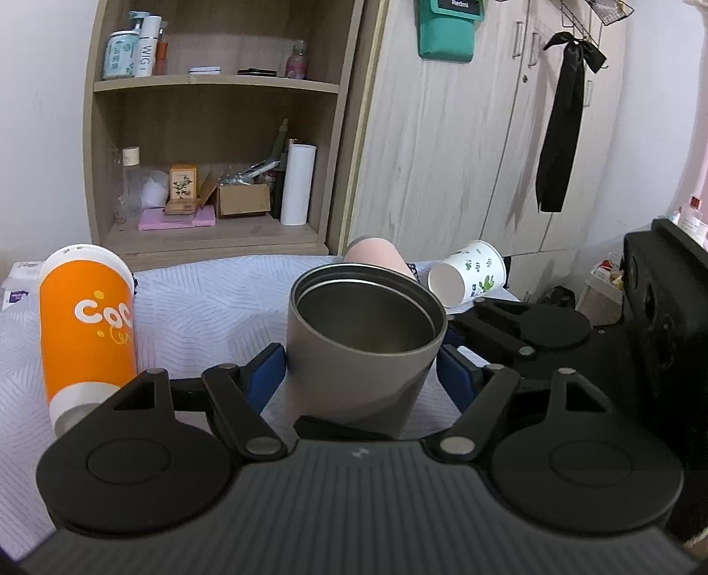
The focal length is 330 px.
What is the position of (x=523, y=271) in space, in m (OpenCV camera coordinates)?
(0.557, -0.003, 1.016)

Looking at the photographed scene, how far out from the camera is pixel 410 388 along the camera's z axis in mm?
128

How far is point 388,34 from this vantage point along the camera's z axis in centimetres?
46.1

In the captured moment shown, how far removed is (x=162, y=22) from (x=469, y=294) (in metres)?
0.807

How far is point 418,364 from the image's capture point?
12.2cm

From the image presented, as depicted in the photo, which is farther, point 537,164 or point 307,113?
point 537,164

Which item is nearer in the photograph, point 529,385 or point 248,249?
point 529,385

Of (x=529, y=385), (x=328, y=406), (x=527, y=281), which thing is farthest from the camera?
(x=527, y=281)

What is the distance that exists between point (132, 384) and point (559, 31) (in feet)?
3.416

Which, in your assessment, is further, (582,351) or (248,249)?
(248,249)

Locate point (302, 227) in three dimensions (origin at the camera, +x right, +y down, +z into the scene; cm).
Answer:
(-12.2, -9.8, 70.3)

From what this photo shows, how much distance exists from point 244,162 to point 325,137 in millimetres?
284

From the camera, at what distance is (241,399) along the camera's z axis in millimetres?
78

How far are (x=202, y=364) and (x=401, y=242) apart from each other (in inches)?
21.51

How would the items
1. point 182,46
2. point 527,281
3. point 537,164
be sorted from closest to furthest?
point 182,46
point 537,164
point 527,281

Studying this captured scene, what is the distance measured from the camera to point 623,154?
0.930 metres

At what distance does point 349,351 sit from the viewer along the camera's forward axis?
0.374ft

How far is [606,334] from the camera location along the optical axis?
0.416 feet

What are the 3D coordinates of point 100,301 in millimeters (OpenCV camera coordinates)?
(-162, 18, 159)

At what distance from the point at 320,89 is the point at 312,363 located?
552mm

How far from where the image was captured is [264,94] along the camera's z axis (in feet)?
2.330

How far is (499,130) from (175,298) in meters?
0.721

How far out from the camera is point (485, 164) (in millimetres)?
694
